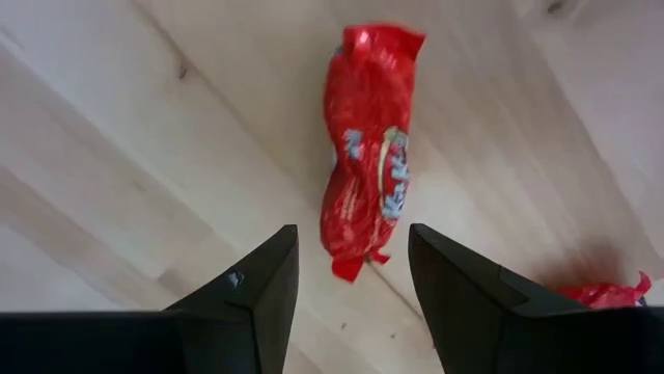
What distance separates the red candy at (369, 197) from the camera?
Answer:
The distance from the camera to the red candy at (369, 197) comes out to 108 millimeters.
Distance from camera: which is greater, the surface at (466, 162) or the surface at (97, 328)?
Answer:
Ranking the surface at (466, 162) and the surface at (97, 328) by depth, the farther comes out as the surface at (466, 162).
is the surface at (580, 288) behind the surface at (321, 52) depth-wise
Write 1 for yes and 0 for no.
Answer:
1
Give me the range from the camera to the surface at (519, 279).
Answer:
The z-distance from the camera to the surface at (519, 279) is 69 millimeters.
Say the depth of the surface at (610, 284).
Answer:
The distance from the camera to the surface at (610, 284) comes out to 134 millimeters.
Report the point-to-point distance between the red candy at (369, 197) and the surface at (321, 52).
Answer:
A string stretched from the red candy at (369, 197) to the surface at (321, 52) would measure 50 millimeters.
